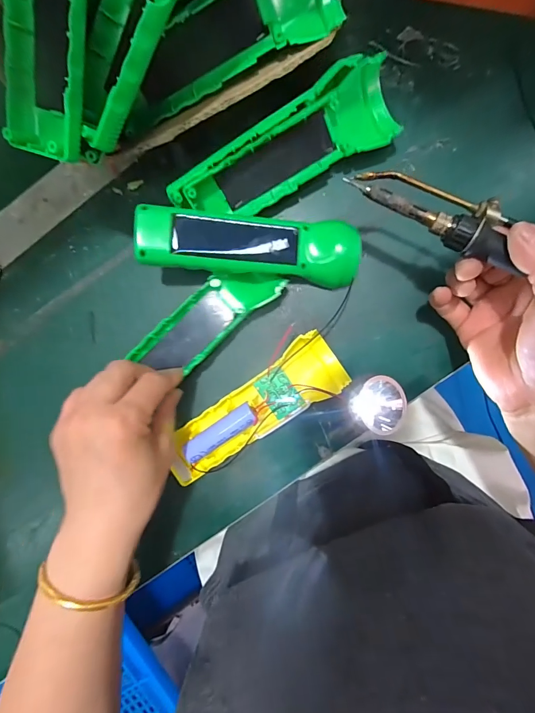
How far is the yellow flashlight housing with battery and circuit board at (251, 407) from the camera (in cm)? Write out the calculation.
Endpoints: (172, 468), (342, 365)
Real size ≈ 16.3 cm
Size in the image = √((342 − 172)² + (468 − 365)²) = 199 px
Focal length ≈ 350 px
Depth = focal length × real size / size in the image = 350 × 16.3 / 199 = 28.7 cm
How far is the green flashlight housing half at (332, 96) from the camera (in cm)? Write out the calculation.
Endpoints: (172, 204), (383, 93)
Real size ≈ 18.2 cm
Size in the image = √((383 − 172)² + (204 − 93)²) = 238 px
Depth = focal length × real size / size in the image = 350 × 18.2 / 238 = 26.8 cm
